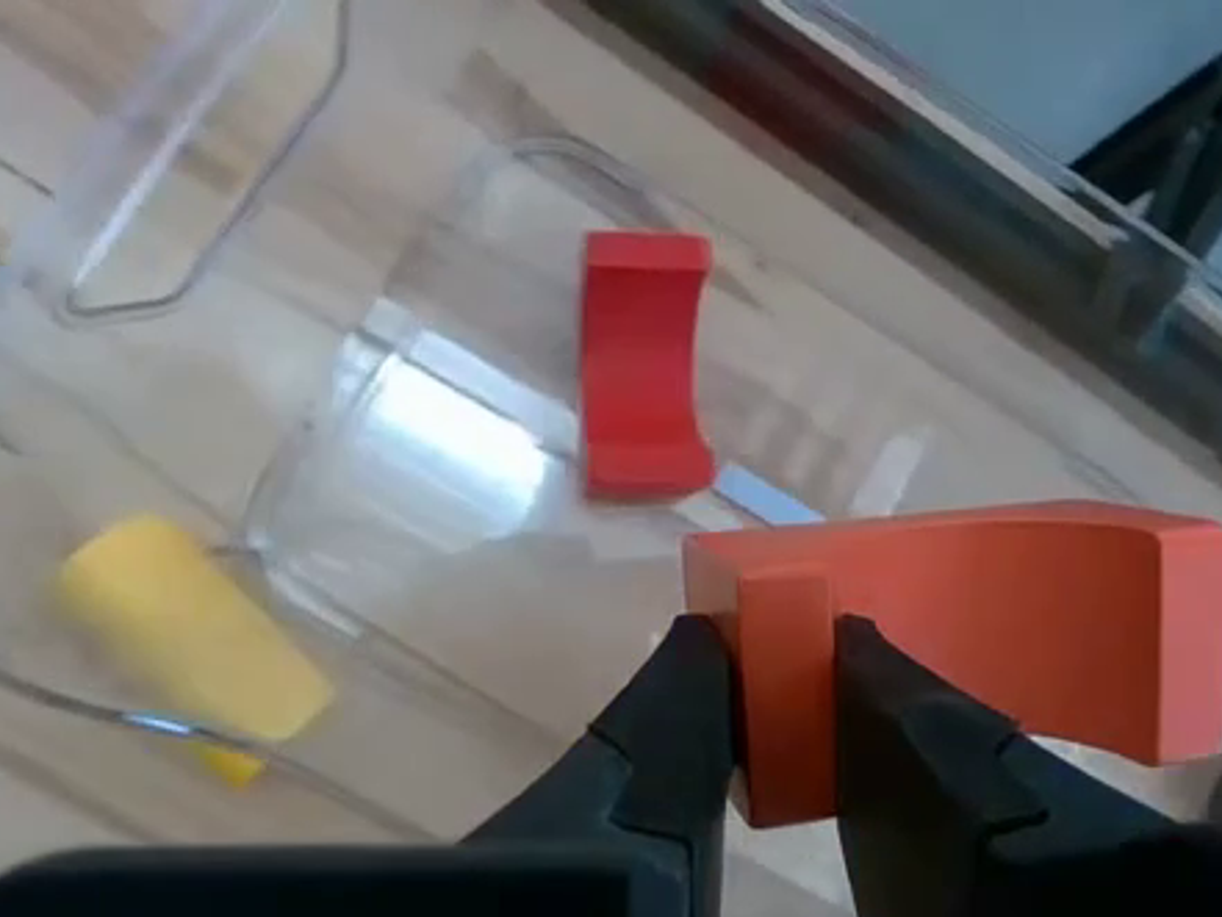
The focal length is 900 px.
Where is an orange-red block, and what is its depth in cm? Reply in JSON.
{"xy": [982, 652], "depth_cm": 11.9}
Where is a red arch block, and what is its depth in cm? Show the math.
Position in the image: (647, 361)
Endpoints: (648, 231), (648, 500)
Size in the image = 500 - 231 = 269 px
Physical size ≈ 6.6 cm
Depth = focal length * physical size / size in the image = 900 * 6.6 / 269 = 22.1 cm
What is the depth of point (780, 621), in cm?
9.3
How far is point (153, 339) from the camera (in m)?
0.22
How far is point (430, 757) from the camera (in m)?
0.23
